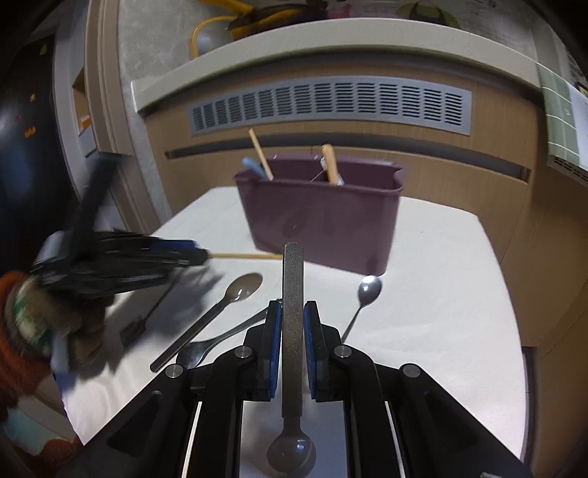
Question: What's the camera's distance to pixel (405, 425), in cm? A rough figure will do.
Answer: About 5 centimeters.

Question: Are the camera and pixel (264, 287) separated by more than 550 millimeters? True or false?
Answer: False.

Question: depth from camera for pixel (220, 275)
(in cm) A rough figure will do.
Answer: 28 centimeters from the camera.

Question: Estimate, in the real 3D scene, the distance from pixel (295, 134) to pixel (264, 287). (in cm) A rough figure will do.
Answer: My estimate is 30 centimeters.

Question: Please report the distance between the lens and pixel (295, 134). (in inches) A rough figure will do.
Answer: Roughly 16 inches from the viewpoint.

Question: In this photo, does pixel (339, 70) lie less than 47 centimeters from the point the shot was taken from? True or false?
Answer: True.

